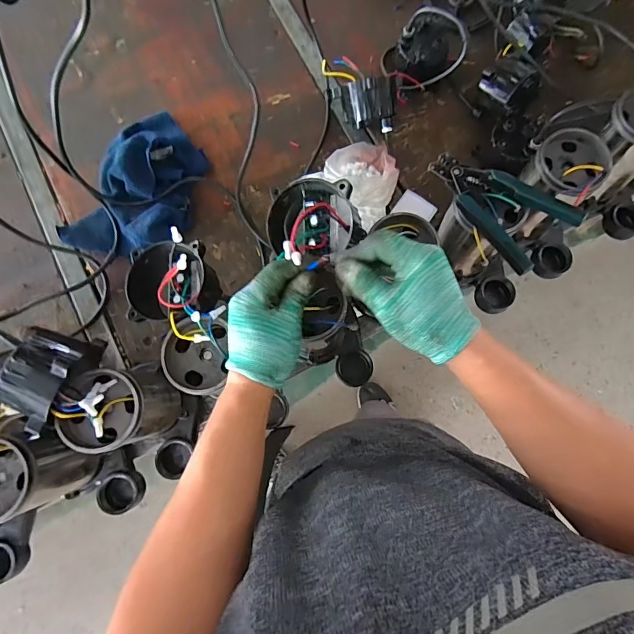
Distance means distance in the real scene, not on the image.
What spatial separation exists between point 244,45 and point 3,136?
17.27 inches

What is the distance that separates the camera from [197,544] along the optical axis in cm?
33.6

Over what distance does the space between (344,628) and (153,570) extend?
0.559 ft

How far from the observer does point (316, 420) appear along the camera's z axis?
135.5 cm

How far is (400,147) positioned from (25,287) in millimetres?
654

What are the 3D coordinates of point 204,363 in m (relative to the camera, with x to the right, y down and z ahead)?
(-0.131, 0.054, 0.495)

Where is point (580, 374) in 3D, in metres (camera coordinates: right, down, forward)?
(0.910, 0.197, 1.391)

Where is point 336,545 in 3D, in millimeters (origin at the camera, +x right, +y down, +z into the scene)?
(14, 159, 292)

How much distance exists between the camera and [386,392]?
1382 millimetres

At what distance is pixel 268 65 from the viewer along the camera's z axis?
28.88 inches

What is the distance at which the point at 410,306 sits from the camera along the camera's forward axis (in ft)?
1.15

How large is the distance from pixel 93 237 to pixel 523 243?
0.68m

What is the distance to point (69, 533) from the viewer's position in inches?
54.04

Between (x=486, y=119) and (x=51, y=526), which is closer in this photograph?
(x=486, y=119)

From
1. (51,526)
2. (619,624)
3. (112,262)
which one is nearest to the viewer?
(619,624)

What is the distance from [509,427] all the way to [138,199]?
0.62 meters

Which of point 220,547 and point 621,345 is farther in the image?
point 621,345

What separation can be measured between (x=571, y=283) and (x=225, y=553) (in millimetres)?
1453

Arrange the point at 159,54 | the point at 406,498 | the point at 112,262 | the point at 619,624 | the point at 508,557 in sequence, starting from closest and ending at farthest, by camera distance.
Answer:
the point at 619,624 < the point at 508,557 < the point at 406,498 < the point at 112,262 < the point at 159,54

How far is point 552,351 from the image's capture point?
1.40 m

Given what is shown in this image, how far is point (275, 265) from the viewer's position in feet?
1.32

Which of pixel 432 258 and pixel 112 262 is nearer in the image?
pixel 432 258

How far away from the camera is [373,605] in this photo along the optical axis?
0.23 meters
